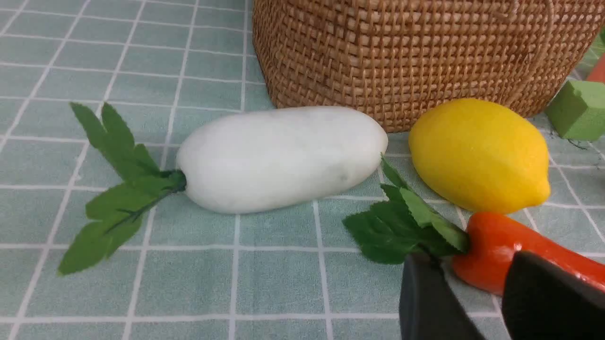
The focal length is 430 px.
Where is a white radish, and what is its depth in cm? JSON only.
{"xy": [265, 161], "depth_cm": 22.4}
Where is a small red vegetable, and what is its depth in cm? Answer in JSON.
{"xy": [501, 236], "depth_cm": 22.0}
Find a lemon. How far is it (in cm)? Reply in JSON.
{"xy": [478, 147], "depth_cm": 24.6}
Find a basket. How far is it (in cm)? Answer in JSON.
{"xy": [381, 57], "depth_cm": 27.1}
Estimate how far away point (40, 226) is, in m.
0.225
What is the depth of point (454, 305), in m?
0.087
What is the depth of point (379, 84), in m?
0.287
